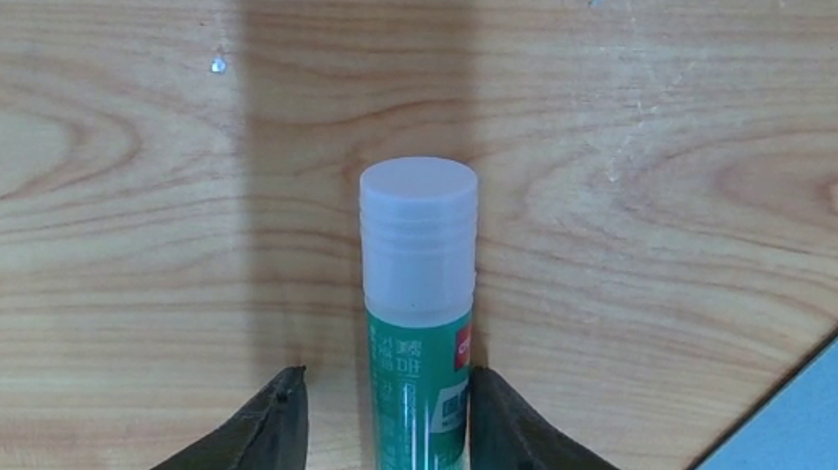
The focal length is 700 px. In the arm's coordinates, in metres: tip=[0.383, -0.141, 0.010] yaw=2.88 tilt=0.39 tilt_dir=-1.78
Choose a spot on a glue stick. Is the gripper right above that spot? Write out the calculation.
Glue stick: pixel (417, 196)
Going straight down, the gripper lands at: (386, 378)
Offset right in the picture: about 0.005 m
Offset up in the picture: about 0.048 m
Picture right, in the arm's axes = (cos(yaw), sin(yaw)) = (cos(2.88), sin(2.88)) = (-0.966, 0.259)
Picture up, in the arm's axes = (-sin(yaw), cos(yaw)) = (-0.259, -0.966)
Move = offset right * picture right + offset up * picture up = 0.005 * (-0.966, 0.259) + 0.048 * (-0.259, -0.966) = (-0.017, -0.045) m
Target = tip + move = (0.383, -0.141) + (-0.017, -0.045) = (0.366, -0.186) m
Distance to move = sqrt((-0.017)^2 + (-0.045)^2) = 0.048 m
Lined up (within 0.02 m)? 0.048 >= 0.02, so no
